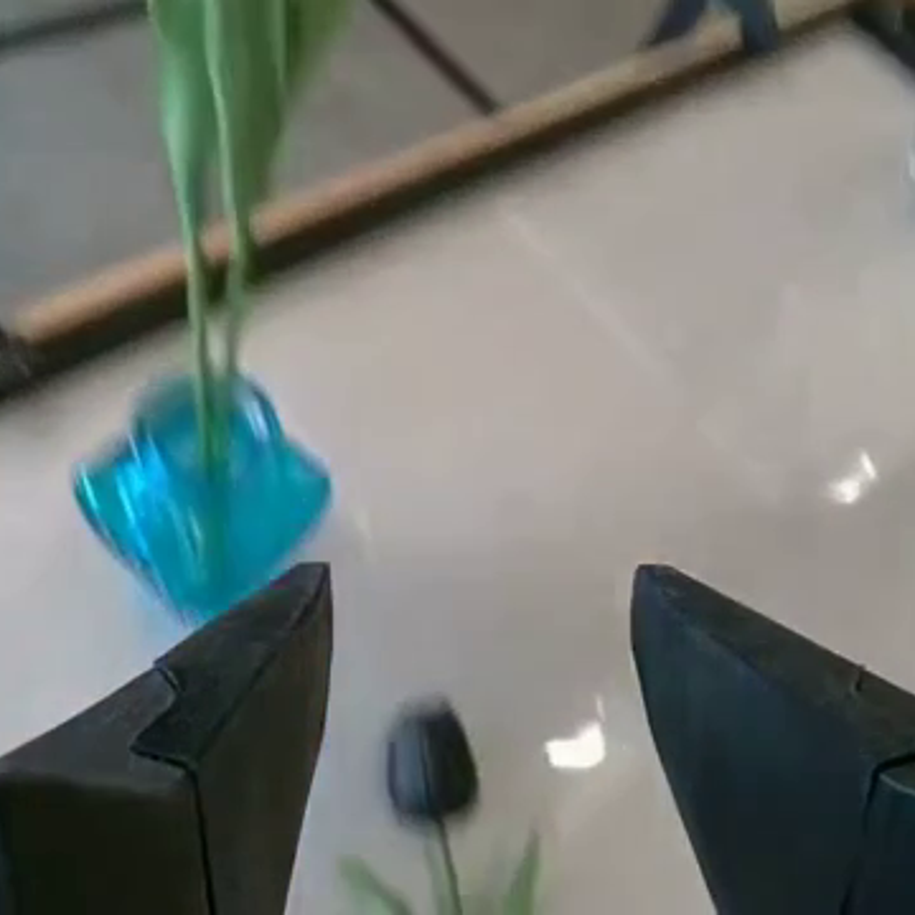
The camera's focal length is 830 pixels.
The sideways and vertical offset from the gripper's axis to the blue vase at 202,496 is 3.2 inches to the left and 1.8 inches down.
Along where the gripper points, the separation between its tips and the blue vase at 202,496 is 5.9 inches.
